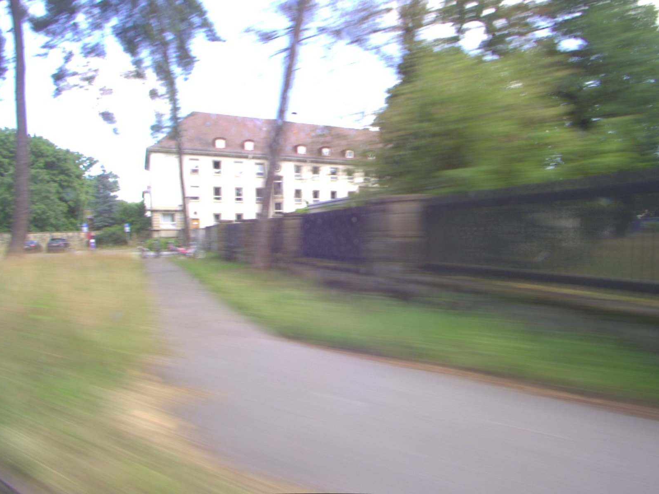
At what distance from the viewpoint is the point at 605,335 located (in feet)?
14.2

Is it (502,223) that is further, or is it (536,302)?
(502,223)

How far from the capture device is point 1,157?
62.8 m

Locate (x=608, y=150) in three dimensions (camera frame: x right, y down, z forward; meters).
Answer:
(6.39, -2.13, 9.44)

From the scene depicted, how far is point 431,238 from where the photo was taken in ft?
23.6

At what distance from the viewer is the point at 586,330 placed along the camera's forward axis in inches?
176

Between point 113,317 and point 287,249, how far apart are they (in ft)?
29.4

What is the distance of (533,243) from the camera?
213 inches

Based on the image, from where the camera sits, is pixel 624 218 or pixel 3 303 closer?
pixel 624 218

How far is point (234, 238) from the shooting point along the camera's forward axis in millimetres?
22057

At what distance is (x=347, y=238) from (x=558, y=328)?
19.6 ft

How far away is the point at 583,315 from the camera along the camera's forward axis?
454 cm

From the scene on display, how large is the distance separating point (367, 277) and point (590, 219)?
468 cm

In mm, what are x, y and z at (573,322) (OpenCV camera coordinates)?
(2763, 825, 4641)

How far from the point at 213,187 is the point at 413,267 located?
167ft

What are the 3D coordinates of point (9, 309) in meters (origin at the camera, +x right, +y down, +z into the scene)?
(-3.60, 0.67, 4.46)

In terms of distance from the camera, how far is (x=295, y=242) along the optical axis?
1321 cm

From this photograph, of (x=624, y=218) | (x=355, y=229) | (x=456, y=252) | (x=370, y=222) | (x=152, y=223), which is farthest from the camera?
(x=152, y=223)

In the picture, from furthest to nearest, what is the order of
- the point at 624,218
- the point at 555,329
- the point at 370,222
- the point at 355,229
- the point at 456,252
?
1. the point at 355,229
2. the point at 370,222
3. the point at 456,252
4. the point at 555,329
5. the point at 624,218

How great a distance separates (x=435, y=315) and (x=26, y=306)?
202 inches

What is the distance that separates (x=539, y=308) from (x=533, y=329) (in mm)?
280

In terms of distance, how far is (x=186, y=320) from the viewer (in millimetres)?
6814

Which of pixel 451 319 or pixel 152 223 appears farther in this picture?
pixel 152 223
